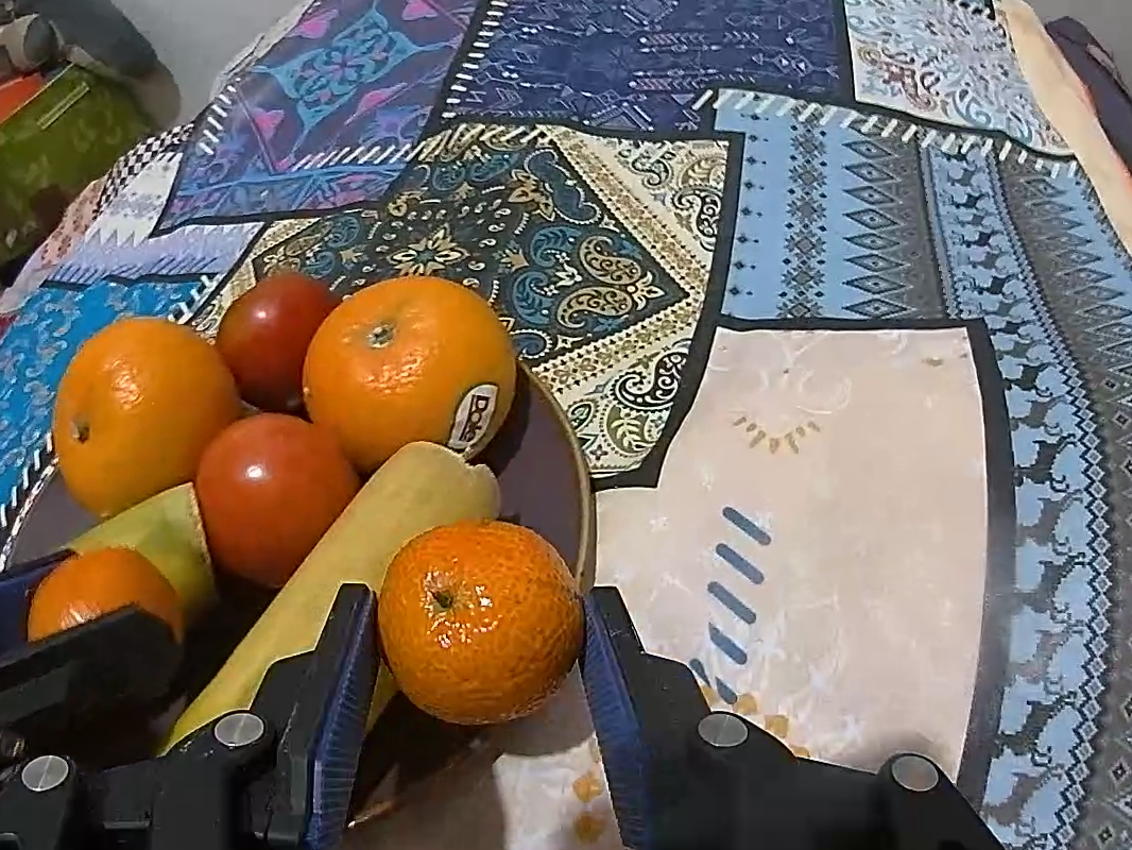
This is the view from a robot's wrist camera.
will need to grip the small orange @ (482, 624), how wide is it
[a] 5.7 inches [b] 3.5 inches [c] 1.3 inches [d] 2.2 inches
[c] 1.3 inches

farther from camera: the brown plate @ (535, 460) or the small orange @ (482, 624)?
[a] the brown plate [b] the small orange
[a] the brown plate

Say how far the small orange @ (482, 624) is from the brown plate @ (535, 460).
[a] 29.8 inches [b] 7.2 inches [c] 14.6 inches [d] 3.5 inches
[d] 3.5 inches

